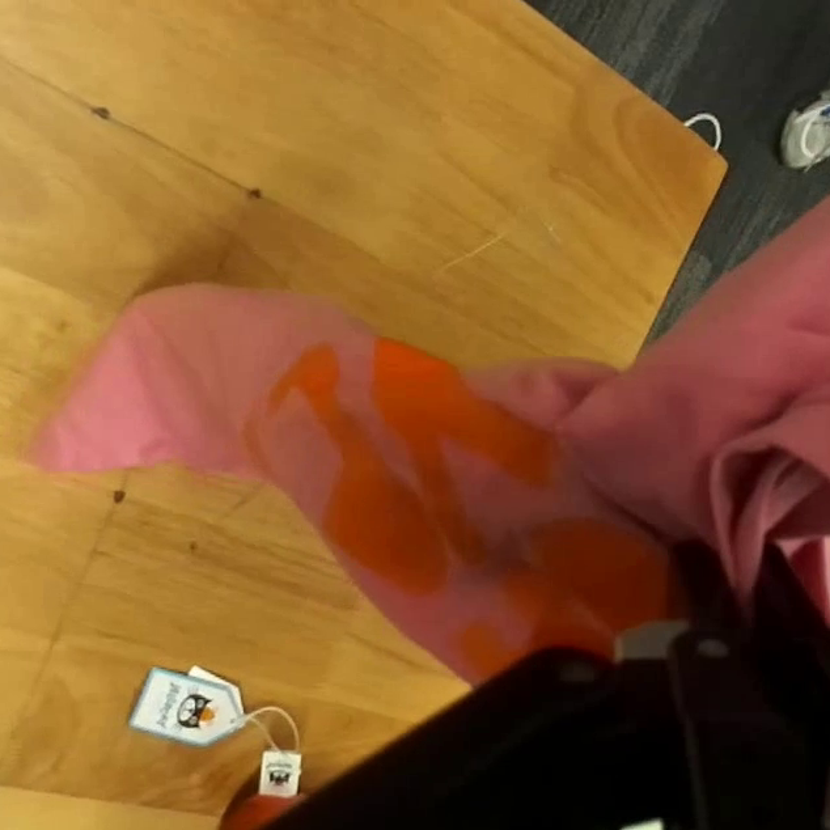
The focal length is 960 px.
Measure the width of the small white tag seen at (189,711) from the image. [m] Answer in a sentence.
The real width of the small white tag seen at (189,711) is roughly 0.035 metres.
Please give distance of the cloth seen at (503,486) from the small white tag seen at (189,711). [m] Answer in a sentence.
As the crow flies, the cloth seen at (503,486) to the small white tag seen at (189,711) is 0.371 metres.
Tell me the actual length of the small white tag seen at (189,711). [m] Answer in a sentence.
From one end to the other, the small white tag seen at (189,711) is roughly 0.053 metres.
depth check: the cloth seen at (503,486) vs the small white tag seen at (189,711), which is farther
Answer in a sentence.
Of the cloth seen at (503,486) and the small white tag seen at (189,711), the one farther from the camera is the small white tag.
